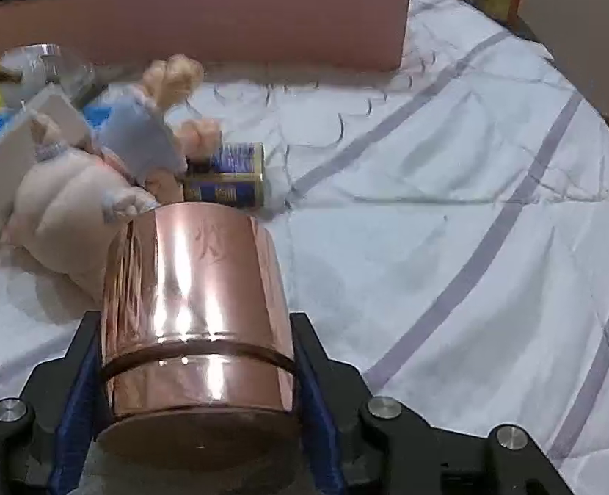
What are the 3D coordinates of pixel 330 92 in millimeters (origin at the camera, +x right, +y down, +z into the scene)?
(14, -72, 206)

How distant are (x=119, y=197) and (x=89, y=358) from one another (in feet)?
0.159

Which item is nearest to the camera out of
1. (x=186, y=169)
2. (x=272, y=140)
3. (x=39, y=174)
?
(x=39, y=174)

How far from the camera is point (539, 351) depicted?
0.126 meters

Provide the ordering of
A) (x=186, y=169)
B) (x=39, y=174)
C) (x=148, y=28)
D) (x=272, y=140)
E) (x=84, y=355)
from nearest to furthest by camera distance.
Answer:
(x=84, y=355) → (x=39, y=174) → (x=186, y=169) → (x=272, y=140) → (x=148, y=28)

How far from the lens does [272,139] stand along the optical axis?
18.1 cm

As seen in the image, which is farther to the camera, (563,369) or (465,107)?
(465,107)

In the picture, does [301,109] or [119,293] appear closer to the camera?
[119,293]

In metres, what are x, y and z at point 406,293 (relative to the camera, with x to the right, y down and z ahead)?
(0.032, 0.014, 0.138)

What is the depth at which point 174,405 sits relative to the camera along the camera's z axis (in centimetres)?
7.7

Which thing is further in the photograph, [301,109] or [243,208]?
[301,109]

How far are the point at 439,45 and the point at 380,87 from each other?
0.073 meters

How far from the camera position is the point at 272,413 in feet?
0.276

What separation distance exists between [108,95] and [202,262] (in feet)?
0.484

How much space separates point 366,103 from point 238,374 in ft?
0.506

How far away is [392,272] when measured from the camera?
0.143 m

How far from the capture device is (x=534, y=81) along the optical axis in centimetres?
23.4

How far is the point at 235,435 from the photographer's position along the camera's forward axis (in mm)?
88

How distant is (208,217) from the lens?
0.104 m

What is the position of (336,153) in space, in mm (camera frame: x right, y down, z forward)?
(13, -36, 177)

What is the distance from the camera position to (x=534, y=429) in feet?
0.362

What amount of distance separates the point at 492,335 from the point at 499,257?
0.103ft

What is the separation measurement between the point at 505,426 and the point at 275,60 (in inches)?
7.98
